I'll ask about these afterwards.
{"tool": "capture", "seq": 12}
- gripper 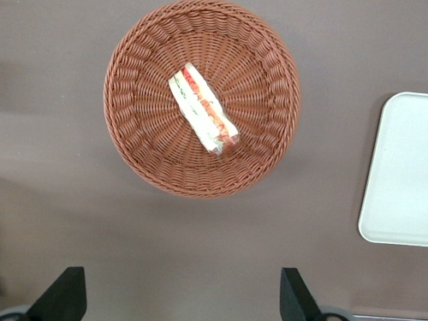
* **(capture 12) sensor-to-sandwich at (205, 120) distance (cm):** 46.1
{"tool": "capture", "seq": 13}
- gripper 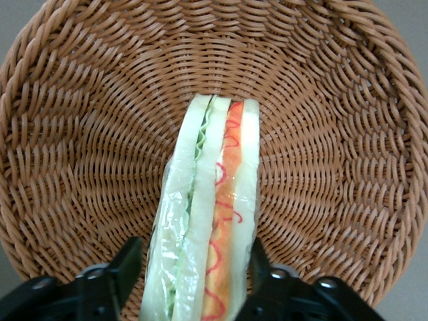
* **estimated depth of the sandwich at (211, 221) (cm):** 13.5
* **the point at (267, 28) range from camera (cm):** 18.9
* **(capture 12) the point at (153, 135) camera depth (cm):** 55.4
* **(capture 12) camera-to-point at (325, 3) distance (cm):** 51.4
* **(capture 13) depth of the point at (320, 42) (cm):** 17.9
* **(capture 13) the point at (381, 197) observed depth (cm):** 18.7
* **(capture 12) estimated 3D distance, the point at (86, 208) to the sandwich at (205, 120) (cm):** 29.1
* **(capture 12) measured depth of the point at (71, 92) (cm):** 54.7
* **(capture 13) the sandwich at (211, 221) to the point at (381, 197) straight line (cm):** 13.4
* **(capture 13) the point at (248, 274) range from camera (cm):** 14.1
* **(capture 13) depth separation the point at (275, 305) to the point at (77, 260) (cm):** 11.6
